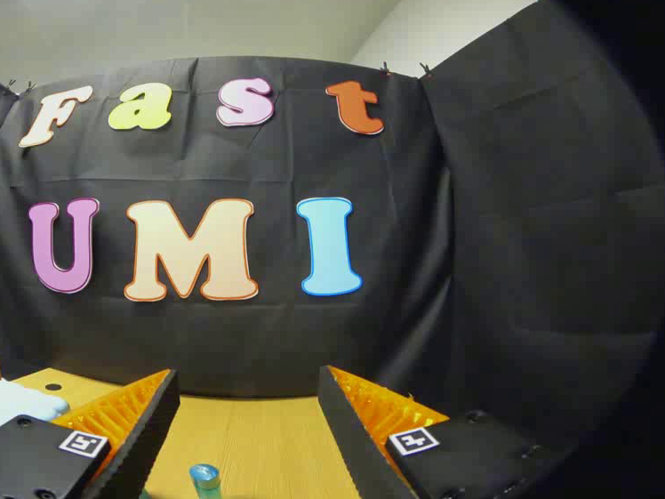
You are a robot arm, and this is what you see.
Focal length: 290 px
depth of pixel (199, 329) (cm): 69.1
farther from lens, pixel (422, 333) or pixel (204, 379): pixel (422, 333)
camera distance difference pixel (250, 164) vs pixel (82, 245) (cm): 25.4
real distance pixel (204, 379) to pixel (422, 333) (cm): 70.6
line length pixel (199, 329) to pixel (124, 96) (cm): 103.7
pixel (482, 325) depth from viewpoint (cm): 80.3
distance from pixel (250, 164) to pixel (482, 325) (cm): 93.9
